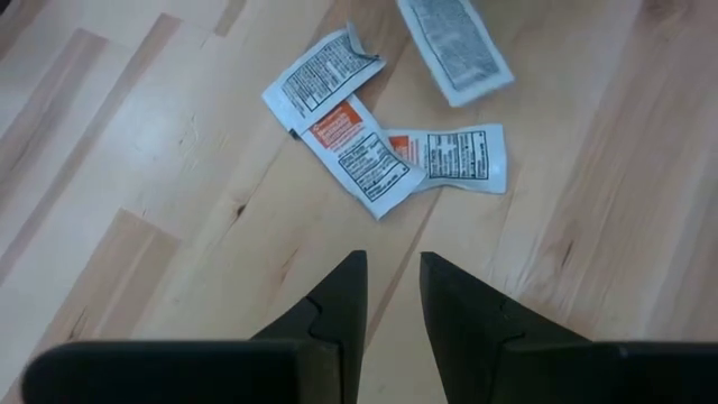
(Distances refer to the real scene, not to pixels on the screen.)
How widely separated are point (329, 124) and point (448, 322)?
0.356 ft

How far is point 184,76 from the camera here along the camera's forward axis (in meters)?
0.183

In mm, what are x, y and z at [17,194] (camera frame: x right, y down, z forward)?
(-170, -4, 180)

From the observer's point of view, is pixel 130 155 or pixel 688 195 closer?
pixel 688 195

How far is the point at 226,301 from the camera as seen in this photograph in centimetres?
15.4

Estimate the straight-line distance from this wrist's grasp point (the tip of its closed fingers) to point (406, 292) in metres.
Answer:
0.040

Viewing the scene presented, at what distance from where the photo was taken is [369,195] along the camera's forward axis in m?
0.153

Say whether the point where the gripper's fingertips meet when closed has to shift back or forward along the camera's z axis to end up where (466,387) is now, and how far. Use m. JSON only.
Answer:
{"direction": "back", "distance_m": 0.036}

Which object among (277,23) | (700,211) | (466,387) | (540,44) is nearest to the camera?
(466,387)

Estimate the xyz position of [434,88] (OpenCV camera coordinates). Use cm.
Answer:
(3.3, -5.1, 16.3)

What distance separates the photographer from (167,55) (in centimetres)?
18.8

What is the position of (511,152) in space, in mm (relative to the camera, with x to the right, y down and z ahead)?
(63, -21, 152)

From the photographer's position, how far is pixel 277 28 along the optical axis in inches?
7.16

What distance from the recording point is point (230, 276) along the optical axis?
15.6 centimetres

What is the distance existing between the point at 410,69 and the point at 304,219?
0.083 metres

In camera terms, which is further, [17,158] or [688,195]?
[17,158]

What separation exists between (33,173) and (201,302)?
0.115m

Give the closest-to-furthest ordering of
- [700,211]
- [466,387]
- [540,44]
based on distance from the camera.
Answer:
[466,387], [700,211], [540,44]

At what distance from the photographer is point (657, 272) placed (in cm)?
13.4

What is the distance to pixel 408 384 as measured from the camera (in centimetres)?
13.7

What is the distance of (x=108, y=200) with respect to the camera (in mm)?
173

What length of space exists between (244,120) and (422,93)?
3.29 inches

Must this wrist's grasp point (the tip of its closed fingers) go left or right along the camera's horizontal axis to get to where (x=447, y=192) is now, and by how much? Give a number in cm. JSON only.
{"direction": "right", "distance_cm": 2.6}

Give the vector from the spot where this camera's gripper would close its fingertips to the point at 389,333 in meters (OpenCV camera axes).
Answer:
(0.001, 0.032, 0.033)

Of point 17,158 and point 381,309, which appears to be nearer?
point 381,309

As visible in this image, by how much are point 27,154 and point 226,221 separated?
118 mm

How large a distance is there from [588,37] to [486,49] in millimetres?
45
